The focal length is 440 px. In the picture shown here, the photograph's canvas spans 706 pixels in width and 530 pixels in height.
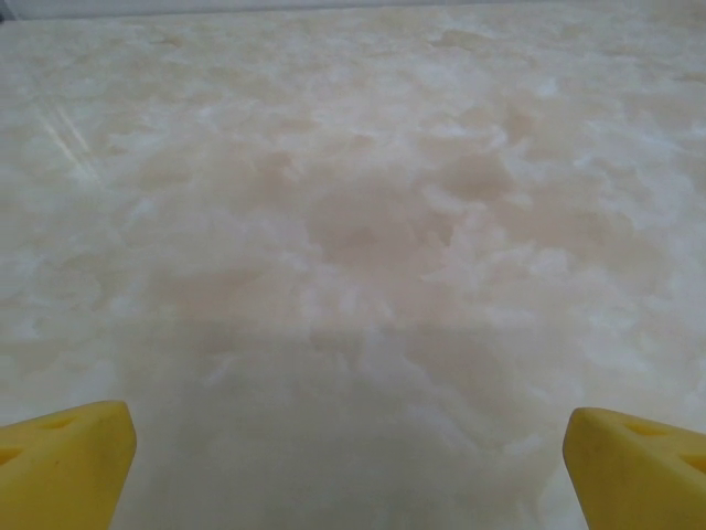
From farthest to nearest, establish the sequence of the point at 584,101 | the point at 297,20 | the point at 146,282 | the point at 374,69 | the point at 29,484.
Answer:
1. the point at 297,20
2. the point at 374,69
3. the point at 584,101
4. the point at 146,282
5. the point at 29,484

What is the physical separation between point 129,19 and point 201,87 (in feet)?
0.431

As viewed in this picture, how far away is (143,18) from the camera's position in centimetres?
35.4

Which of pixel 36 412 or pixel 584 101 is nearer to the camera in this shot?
pixel 36 412

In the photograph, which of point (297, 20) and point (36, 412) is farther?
point (297, 20)

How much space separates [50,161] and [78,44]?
0.139m

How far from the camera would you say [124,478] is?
3.66 inches

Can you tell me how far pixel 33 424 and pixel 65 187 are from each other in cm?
20.3

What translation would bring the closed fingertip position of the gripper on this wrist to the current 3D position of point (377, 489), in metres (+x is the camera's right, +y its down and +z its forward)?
(0.010, 0.041, 0.054)

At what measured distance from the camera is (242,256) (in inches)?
8.18

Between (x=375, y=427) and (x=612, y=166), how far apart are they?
0.192 metres

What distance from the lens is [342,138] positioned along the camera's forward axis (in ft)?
0.837

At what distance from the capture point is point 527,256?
0.663 feet

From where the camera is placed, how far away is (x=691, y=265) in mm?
196

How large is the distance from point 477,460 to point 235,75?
0.278 m

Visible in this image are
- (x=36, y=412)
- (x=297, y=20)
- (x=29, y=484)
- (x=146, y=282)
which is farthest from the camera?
(x=297, y=20)

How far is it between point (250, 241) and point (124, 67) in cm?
19.8

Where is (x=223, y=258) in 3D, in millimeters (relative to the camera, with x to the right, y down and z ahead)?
(-58, -5, 207)

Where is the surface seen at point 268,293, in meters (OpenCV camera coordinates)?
(-0.035, 0.011, 0.195)

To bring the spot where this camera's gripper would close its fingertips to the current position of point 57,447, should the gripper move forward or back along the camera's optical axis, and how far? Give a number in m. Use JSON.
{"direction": "back", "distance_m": 0.021}

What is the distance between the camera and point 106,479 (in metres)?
0.086

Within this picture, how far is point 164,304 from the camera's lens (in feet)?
0.635

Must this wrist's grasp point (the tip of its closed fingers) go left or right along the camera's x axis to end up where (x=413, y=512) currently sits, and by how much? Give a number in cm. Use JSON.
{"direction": "right", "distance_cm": 2.2}

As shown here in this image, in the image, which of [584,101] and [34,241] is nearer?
[34,241]

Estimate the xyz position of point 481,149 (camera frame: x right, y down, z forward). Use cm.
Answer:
(7.7, -6.8, 24.6)

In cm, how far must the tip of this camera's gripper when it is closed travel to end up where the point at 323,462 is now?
6.9

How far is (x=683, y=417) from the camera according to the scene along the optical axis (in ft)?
0.517
